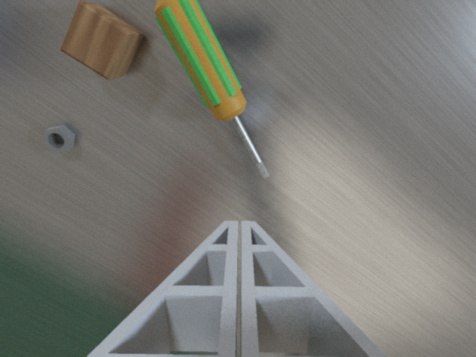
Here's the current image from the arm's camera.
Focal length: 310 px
vertical aim offset for the spot at pixel x=403, y=150, gripper frame - up 0.5 cm
lateral correction for the cube near x=101, y=40 - left
gap fingertips the screwdriver near x=205, y=64 - 8.0 cm
the nut near x=54, y=143 relative offset (hand frame) - left 10.1 cm; up 1.0 cm; forward 7.4 cm
TCP approach offset of the cube near x=101, y=40 - 5.4 cm
